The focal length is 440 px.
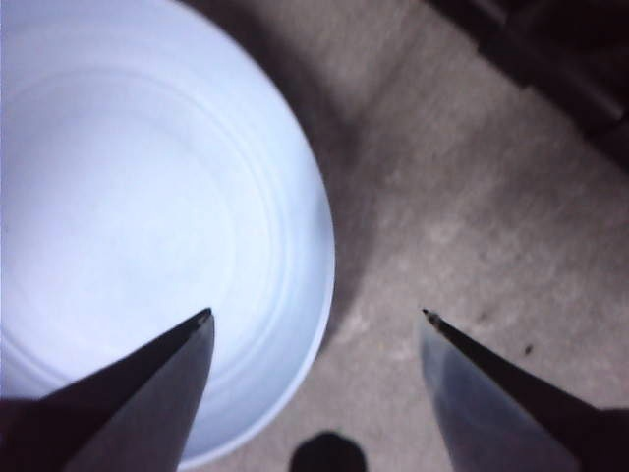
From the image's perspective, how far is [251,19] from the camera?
0.177 metres

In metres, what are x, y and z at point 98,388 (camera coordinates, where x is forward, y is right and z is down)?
(0.083, -0.042, 0.029)

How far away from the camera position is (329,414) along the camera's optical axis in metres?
0.215

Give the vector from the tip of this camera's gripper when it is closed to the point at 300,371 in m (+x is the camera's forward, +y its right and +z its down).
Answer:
(0.047, -0.009, 0.030)

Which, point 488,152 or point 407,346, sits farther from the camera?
point 407,346

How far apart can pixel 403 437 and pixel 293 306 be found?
3.37 inches

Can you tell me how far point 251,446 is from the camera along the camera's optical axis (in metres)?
0.223

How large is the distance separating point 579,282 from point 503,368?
0.380 ft

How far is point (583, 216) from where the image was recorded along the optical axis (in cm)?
18.3

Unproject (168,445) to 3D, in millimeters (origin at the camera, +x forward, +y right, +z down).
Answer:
(99, -34, 47)

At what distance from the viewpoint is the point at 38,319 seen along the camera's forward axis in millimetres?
216

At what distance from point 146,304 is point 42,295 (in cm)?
5.1

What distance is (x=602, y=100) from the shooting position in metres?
0.154

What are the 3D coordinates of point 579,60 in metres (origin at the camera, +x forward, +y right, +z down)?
(0.152, 0.088, -0.059)

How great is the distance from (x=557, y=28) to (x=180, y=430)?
16.8 centimetres

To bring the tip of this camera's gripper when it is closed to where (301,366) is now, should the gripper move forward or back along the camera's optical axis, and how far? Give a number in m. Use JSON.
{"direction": "forward", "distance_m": 0.048}

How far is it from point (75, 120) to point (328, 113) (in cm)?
10.9

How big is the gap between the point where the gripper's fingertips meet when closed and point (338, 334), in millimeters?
75

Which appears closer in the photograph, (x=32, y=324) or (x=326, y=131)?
(x=326, y=131)

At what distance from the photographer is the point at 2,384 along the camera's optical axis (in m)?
0.221

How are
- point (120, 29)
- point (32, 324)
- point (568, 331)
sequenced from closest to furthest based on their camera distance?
point (120, 29)
point (568, 331)
point (32, 324)

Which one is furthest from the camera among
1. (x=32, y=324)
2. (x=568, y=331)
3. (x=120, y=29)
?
(x=32, y=324)

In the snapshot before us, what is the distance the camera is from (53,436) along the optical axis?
0.061 metres

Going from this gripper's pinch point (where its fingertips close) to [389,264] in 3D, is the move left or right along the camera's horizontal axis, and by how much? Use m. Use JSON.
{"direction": "right", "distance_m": 0.030}

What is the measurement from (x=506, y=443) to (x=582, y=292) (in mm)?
129

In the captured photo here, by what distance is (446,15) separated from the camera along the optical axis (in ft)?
0.552

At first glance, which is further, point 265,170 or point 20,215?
point 20,215
